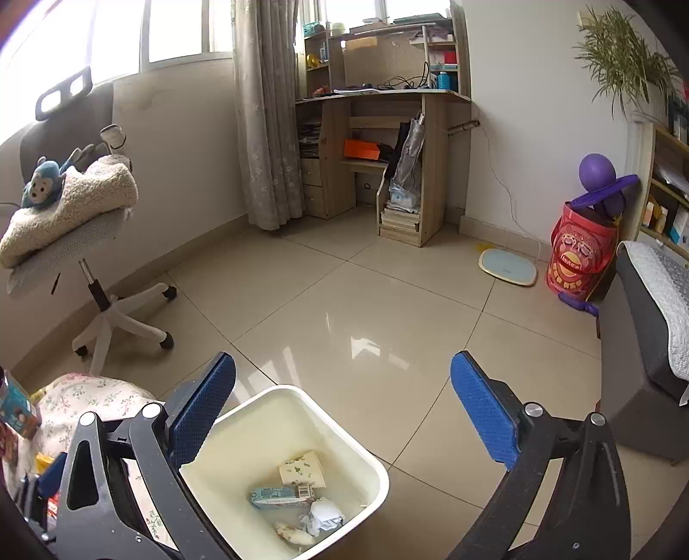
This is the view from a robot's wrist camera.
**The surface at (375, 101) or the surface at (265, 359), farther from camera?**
Measured from the camera, the farther of the surface at (375, 101) and the surface at (265, 359) is the surface at (375, 101).

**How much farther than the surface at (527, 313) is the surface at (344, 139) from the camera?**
Taking the surface at (527, 313) as the reference, the surface at (344, 139) is farther away by 0.609 m.

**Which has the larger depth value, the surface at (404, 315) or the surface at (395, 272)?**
In terms of distance to the camera, between the surface at (404, 315) and the surface at (395, 272) the larger belongs to the surface at (395, 272).

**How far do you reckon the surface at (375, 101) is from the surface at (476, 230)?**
In the real scene, the surface at (375, 101) and the surface at (476, 230) are separated by 0.903 m, point to point.

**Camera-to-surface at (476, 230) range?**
The surface at (476, 230) is at a depth of 1.222 m.

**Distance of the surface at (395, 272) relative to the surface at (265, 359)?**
The real-world distance between the surface at (265, 359) and the surface at (395, 272) is approximately 0.594 m.

